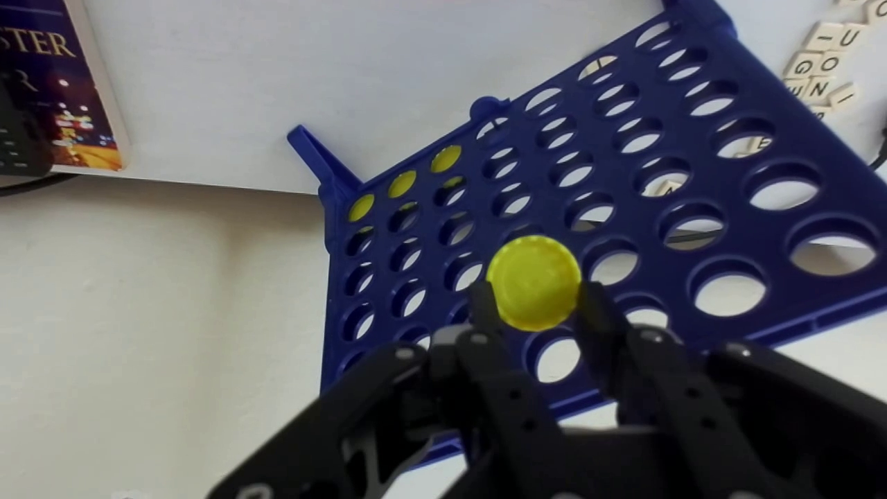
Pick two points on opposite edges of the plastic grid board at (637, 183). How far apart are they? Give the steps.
Real span ≈ 27.7 cm
Opposite edges: (326, 225), (855, 155)
Span in the image = √((855 − 326)² + (225 − 155)²) = 534 px
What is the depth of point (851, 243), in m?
0.180
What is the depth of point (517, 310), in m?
0.168
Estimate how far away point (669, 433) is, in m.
0.090
